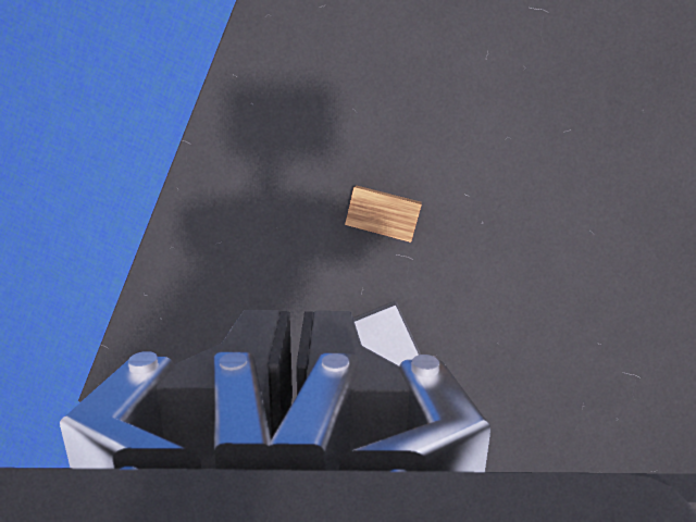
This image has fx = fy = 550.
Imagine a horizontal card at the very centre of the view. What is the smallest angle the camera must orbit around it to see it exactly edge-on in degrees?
about 75 degrees
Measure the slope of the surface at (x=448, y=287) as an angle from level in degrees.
about 0 degrees
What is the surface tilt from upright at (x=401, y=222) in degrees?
about 90 degrees
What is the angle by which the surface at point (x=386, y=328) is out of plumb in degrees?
about 90 degrees
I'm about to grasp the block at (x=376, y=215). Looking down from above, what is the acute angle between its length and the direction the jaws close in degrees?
about 13 degrees
